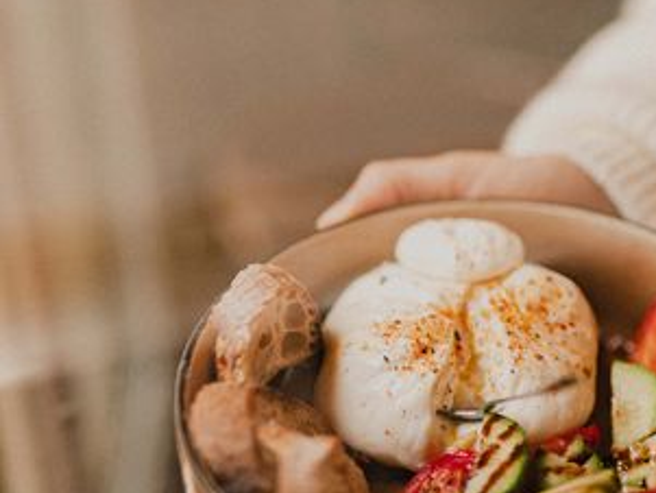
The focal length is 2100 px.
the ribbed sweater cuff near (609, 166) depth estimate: 79.9cm.
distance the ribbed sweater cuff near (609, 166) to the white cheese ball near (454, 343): 17.2cm.
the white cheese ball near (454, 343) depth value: 64.7cm.
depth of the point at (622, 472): 63.0cm.
